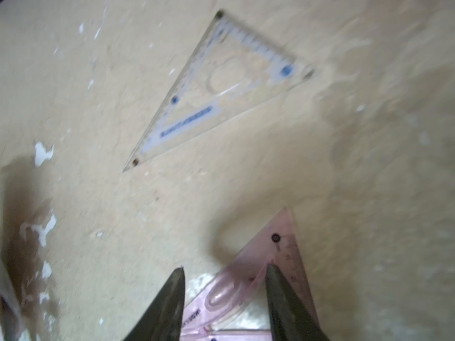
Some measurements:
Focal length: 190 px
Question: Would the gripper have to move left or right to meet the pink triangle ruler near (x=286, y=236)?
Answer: right

